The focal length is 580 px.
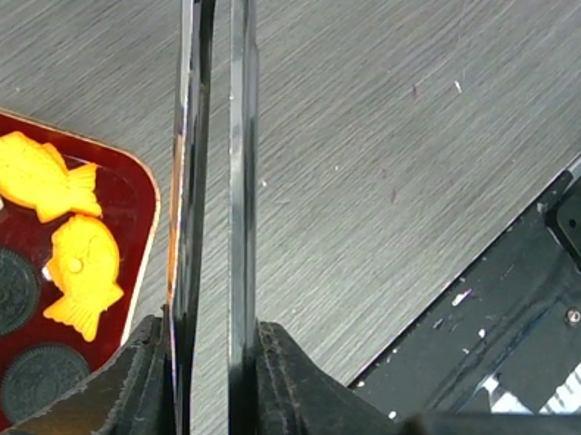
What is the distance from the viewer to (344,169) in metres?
0.370

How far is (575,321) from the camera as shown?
1.372ft

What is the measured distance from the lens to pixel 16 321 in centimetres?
26.8

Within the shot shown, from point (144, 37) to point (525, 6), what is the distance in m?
0.280

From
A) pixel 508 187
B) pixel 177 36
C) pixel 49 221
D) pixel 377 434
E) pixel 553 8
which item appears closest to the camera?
pixel 377 434

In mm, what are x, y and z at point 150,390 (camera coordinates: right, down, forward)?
(-23, 29, 93)

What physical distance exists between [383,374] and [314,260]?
0.084m

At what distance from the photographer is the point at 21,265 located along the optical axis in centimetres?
27.3

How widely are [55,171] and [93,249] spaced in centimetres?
4.4

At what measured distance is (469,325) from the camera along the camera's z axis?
0.390 m

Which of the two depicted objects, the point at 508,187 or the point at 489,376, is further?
the point at 508,187

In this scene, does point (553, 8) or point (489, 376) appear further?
point (553, 8)

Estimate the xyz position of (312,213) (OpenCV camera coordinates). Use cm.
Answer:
(1.3, -0.2, 35.7)

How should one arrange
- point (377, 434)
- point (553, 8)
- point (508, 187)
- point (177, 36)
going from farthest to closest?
point (553, 8)
point (508, 187)
point (177, 36)
point (377, 434)

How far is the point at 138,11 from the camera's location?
33.2 centimetres

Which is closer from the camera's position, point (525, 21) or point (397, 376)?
point (397, 376)

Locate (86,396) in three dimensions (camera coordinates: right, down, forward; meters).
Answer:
(-0.032, 0.028, 0.087)

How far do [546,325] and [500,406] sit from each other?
6.6cm

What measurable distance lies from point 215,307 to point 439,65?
224 mm

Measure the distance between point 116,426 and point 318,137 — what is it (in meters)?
0.305

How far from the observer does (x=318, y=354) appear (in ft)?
1.136

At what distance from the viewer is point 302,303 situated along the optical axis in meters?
0.347

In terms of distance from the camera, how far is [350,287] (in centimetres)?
36.1
